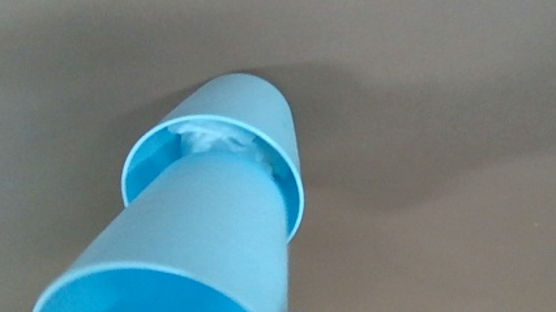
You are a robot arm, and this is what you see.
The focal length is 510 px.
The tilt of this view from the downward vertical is 27 deg.
